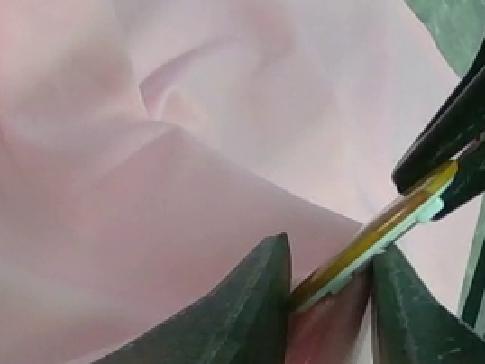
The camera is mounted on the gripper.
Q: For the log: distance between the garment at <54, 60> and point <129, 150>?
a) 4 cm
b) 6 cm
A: a)
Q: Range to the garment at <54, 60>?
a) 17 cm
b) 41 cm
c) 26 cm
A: c)
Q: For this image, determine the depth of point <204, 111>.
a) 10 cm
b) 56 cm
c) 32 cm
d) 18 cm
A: c)
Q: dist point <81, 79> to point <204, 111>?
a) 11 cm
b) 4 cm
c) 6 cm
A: c)
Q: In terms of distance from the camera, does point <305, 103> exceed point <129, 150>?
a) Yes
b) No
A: a)
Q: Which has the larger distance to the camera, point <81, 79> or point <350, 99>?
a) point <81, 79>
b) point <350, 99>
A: b)
